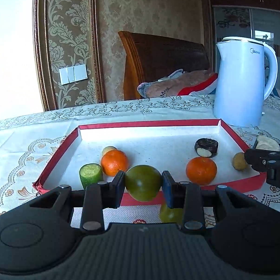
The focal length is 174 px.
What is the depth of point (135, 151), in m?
0.32
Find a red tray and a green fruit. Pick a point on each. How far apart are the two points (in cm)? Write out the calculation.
Red tray: pixel (57, 159), depth ≈ 26.3 cm
Green fruit: pixel (143, 183), depth ≈ 13.7 cm
Offset in the image plane ≈ 14.3 cm
Depth offset = 26.3 - 13.7 = 12.6 cm
Straight-line distance = √(offset in the image plane² + depth offset²) = √(14.3² + 12.6²) = 19.1 cm
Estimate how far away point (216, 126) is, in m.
0.36
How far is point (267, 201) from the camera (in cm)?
18.7
